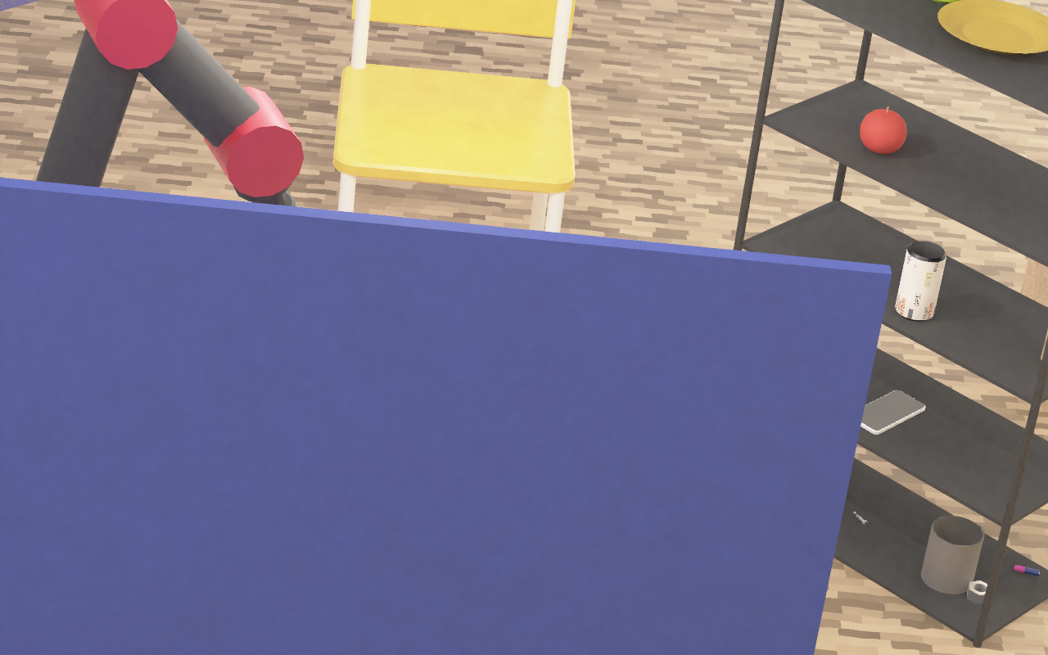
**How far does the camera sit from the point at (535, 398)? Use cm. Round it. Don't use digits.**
three hundred seven centimetres

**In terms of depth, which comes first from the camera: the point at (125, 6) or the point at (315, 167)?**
the point at (125, 6)

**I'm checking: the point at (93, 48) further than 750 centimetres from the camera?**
no

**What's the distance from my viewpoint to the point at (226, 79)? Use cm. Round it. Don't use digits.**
three hundred thirty-nine centimetres

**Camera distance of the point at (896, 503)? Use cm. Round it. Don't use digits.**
four hundred eighty-nine centimetres

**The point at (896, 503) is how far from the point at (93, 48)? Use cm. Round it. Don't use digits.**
two hundred nine centimetres

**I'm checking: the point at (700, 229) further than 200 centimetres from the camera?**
yes

